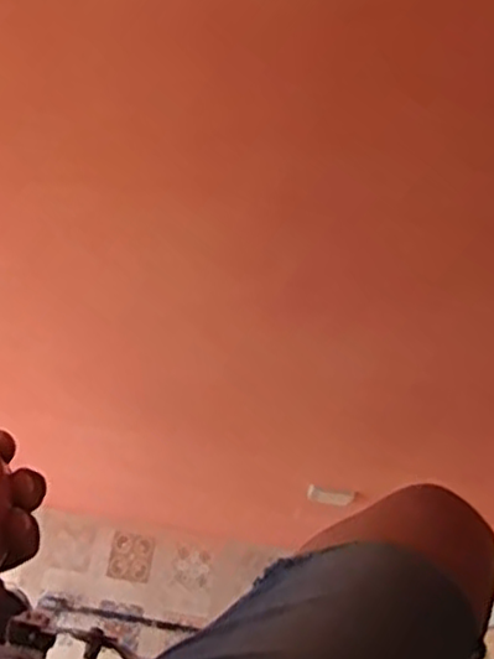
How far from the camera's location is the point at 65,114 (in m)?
0.541

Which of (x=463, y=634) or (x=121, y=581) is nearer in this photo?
(x=463, y=634)

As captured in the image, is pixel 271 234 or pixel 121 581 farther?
pixel 121 581

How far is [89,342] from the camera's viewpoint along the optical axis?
1104 millimetres

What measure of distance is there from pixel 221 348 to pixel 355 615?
0.553m

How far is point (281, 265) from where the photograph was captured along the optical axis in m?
0.720

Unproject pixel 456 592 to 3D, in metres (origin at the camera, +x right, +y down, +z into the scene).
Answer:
(0.165, 0.202, 0.641)

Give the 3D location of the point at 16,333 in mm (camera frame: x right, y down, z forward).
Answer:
(-334, 0, 1036)

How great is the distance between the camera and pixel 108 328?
1062 mm

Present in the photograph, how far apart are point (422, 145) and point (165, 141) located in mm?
208

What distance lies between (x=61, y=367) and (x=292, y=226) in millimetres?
606

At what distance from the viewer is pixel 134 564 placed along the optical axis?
6.669ft

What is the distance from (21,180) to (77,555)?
158.6 centimetres

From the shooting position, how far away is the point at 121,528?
2.080 m

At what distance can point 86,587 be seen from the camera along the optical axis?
198.2 centimetres

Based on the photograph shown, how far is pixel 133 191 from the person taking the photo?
61.5 centimetres

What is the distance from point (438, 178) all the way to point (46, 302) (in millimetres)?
561

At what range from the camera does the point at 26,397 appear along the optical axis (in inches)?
45.84

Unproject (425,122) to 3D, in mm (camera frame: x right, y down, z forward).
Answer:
(139, -165, 555)

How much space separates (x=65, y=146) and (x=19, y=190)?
7.9 cm
